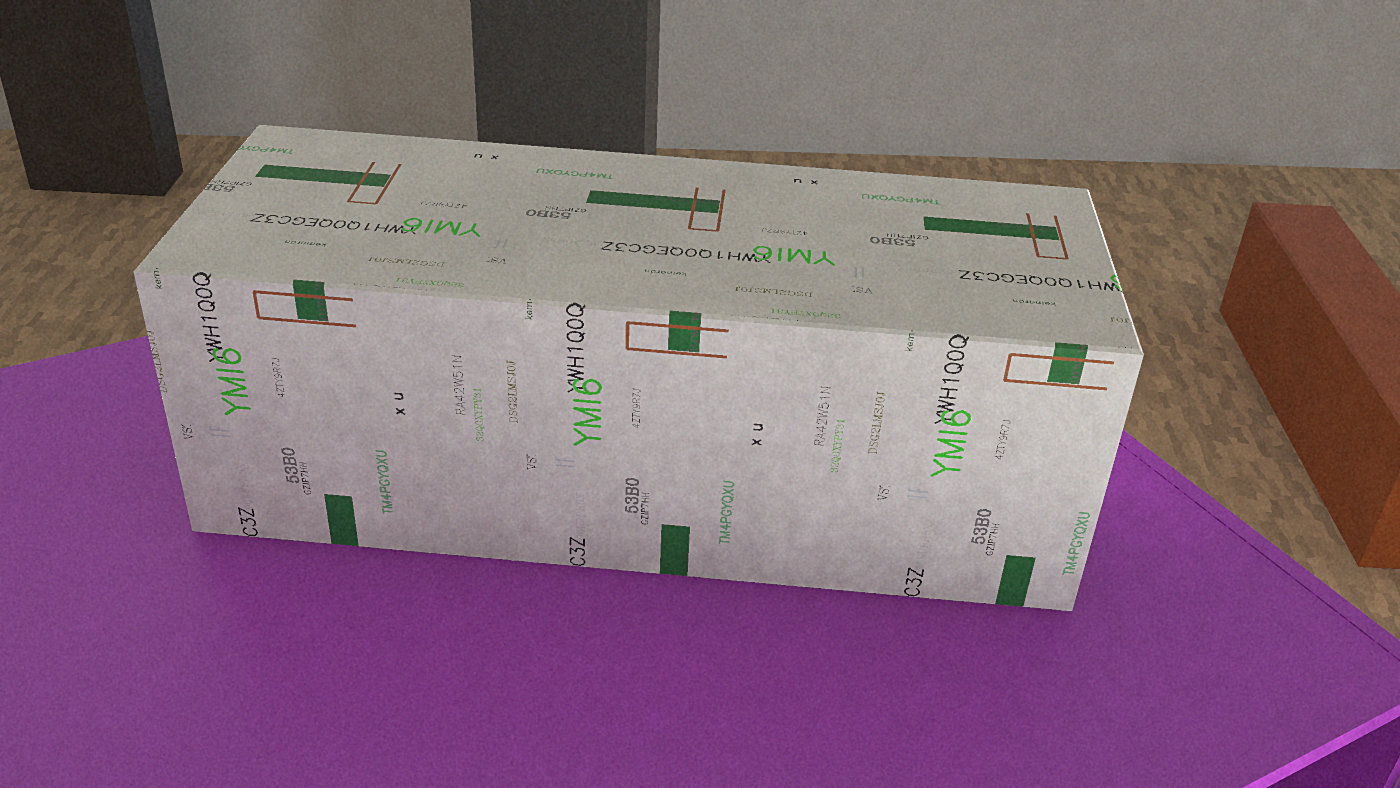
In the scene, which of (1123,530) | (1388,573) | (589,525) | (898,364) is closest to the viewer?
(898,364)

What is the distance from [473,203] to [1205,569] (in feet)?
0.644

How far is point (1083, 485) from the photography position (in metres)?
0.294

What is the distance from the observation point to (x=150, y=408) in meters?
0.364

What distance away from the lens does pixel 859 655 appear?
30.1 centimetres

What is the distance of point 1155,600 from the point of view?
0.320 meters

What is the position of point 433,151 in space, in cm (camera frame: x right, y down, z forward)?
(-6.6, -6.0, 33.4)

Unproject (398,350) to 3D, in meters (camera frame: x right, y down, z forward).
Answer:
(-0.064, -0.009, 0.288)

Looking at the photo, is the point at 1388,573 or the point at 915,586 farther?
the point at 1388,573

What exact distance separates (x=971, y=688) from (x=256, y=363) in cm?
17.1

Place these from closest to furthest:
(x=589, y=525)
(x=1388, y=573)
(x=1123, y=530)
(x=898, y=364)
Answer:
(x=898, y=364)
(x=589, y=525)
(x=1123, y=530)
(x=1388, y=573)

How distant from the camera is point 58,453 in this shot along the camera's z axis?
1.138 ft

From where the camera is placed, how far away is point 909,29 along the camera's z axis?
280.0 cm

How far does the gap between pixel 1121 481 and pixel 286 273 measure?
216mm

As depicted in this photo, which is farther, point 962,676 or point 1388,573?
point 1388,573

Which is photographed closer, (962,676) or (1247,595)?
(962,676)

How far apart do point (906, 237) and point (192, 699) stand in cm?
18.4

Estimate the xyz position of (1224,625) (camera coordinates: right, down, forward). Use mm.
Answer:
(122, 54, 314)

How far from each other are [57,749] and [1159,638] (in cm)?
23.7

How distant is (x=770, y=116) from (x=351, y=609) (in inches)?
105.73

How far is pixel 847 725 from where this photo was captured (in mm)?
285

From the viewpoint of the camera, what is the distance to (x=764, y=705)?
0.288 meters

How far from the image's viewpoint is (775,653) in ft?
0.986
